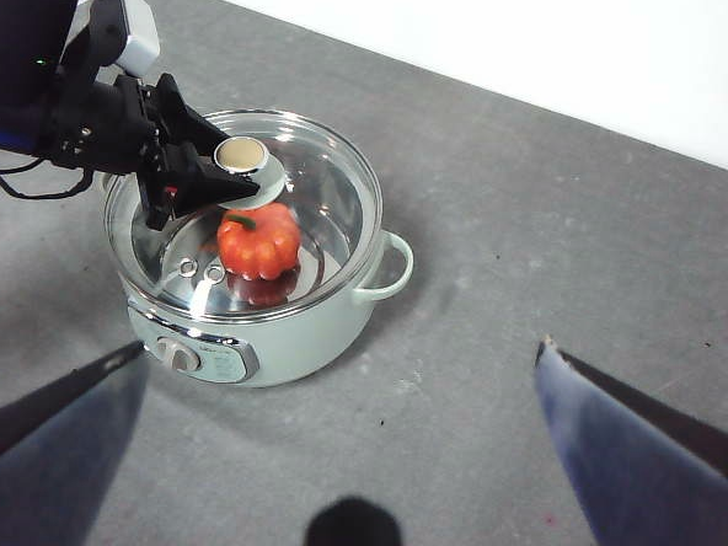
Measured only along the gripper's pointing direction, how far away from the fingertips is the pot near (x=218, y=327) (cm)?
26.1
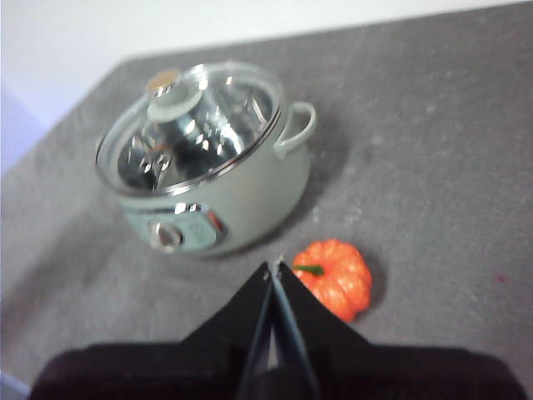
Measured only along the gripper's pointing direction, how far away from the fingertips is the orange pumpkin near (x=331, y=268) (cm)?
19.4
